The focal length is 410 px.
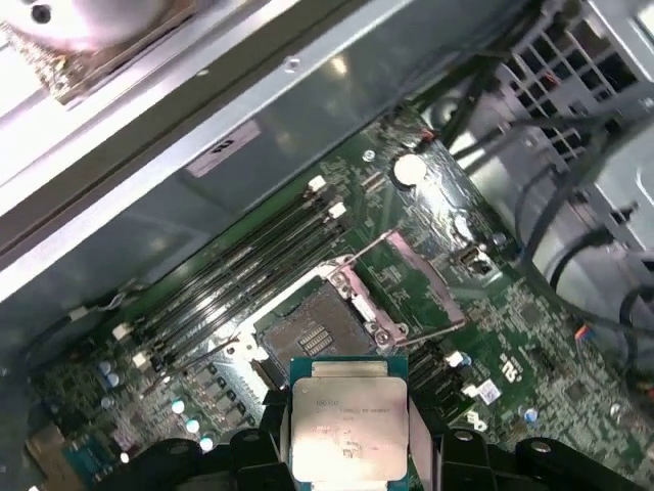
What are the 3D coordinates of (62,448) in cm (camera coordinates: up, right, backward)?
(-12.1, -16.1, -24.4)

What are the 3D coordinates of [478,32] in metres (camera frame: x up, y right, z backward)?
(0.135, 0.094, -0.247)

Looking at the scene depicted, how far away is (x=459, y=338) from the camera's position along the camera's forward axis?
26.3 cm

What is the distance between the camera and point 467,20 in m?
0.212

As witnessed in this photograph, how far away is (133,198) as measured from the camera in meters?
0.112

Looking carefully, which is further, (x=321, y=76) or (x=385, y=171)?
(x=385, y=171)

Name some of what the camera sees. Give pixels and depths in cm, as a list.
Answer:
- open socket (319, 324): 25.7 cm
- cpu (348, 420): 14.4 cm

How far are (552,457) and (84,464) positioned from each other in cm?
26.6

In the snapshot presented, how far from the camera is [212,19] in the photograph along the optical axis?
0.288 meters

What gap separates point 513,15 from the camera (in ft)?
0.833

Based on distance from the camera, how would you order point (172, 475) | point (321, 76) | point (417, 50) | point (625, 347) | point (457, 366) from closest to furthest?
point (172, 475) < point (321, 76) < point (417, 50) < point (457, 366) < point (625, 347)

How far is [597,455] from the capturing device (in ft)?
0.858

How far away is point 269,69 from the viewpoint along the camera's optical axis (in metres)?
0.115

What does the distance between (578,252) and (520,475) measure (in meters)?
0.228

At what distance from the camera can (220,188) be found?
0.620 ft

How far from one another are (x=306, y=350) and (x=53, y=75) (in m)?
0.258

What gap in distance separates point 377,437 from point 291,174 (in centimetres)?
16.6

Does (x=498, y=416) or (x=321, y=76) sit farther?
(x=498, y=416)
